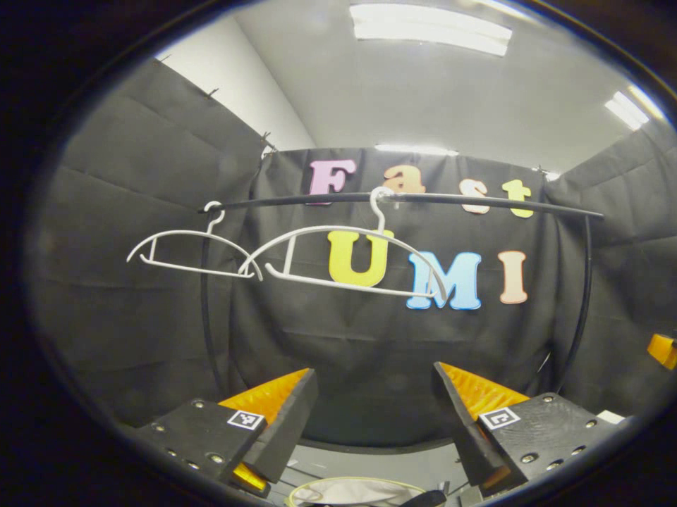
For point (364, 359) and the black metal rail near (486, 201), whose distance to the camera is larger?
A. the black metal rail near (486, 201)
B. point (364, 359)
B
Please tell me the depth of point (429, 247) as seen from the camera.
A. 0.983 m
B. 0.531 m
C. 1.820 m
A
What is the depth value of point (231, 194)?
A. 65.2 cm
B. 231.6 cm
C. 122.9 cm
C
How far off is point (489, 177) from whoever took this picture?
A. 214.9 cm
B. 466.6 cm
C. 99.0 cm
C
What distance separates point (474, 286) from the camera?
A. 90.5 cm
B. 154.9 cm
A
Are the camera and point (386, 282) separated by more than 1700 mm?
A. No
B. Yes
A
